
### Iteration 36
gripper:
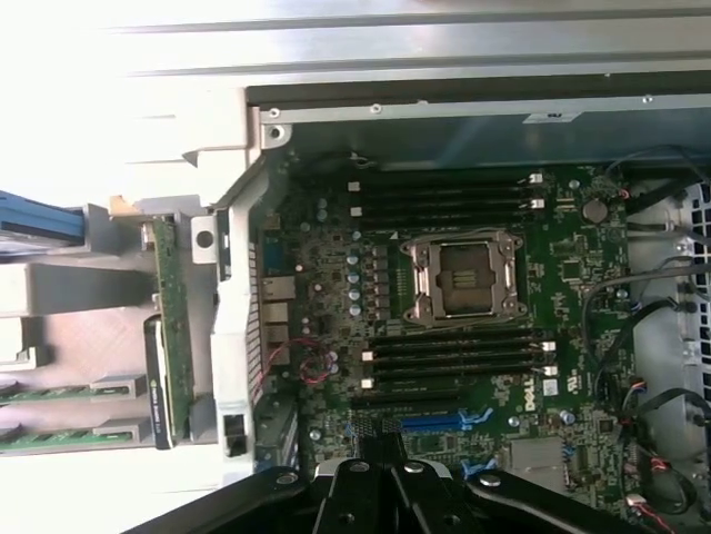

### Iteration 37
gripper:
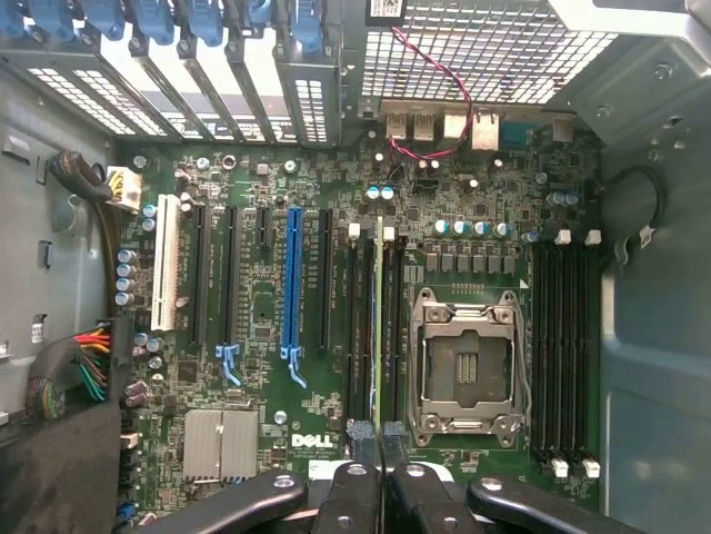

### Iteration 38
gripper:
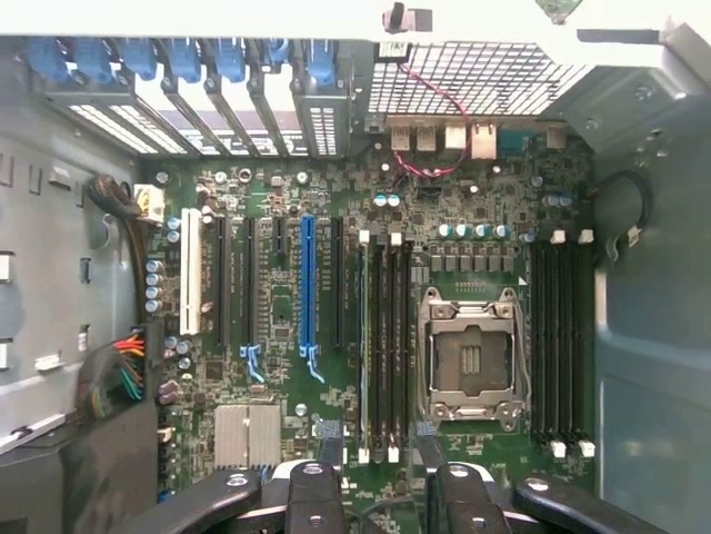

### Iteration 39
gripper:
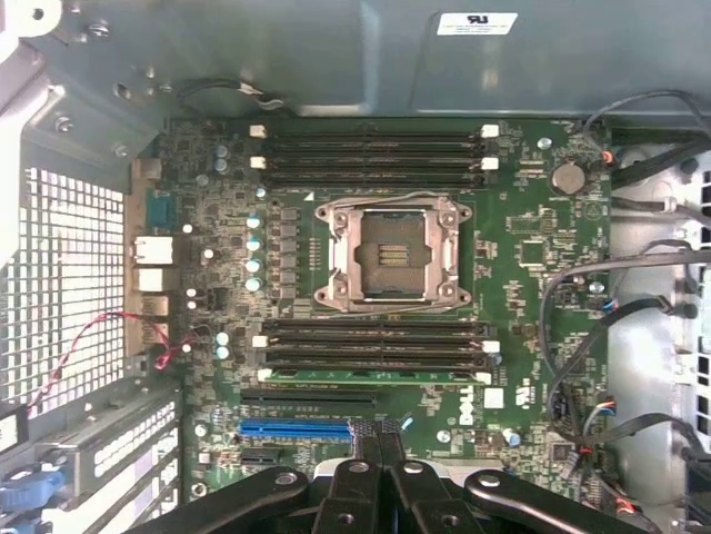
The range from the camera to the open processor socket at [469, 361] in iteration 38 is 31.6 cm.
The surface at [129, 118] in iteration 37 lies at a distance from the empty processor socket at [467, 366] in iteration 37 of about 25.7 cm.
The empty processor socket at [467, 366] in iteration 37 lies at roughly 28.6 cm from the camera.
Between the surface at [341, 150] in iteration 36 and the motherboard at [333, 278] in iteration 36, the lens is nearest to the surface at [341, 150] in iteration 36.
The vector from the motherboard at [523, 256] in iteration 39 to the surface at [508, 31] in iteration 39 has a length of 14.7 cm.
